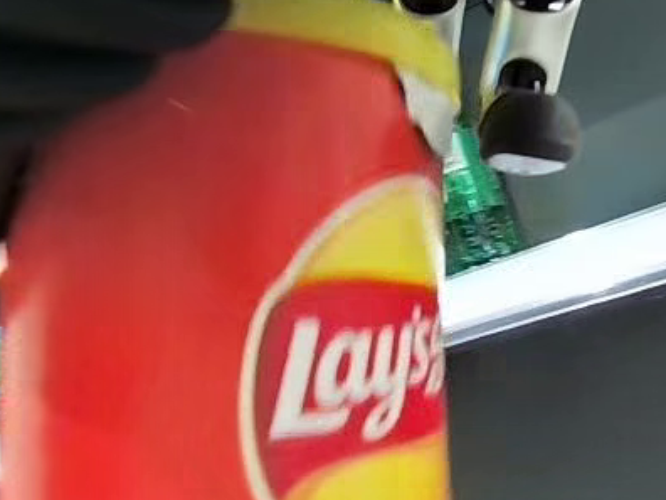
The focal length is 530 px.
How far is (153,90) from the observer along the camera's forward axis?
0.067 meters

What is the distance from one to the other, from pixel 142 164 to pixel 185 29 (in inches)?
0.70

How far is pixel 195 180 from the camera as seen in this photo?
67 millimetres

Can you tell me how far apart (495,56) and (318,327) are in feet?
0.282

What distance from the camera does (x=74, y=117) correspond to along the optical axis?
2.53 inches

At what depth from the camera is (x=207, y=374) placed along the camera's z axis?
6.6 centimetres

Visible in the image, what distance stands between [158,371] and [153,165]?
0.025 metres

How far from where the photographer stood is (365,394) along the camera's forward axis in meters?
0.072

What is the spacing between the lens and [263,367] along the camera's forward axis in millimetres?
67

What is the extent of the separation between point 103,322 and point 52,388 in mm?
11

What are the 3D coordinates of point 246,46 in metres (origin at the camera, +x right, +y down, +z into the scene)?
(-0.011, -0.026, 0.067)

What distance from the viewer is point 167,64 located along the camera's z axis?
0.067 meters

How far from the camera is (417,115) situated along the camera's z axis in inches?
3.06

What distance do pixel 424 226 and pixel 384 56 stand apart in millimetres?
26

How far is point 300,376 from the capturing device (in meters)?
0.068

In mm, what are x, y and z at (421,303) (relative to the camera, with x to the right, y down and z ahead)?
(13, 8, 78)

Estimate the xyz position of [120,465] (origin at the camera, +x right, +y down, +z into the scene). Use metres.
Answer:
(-0.025, 0.025, 0.066)

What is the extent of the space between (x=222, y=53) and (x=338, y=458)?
0.053 m
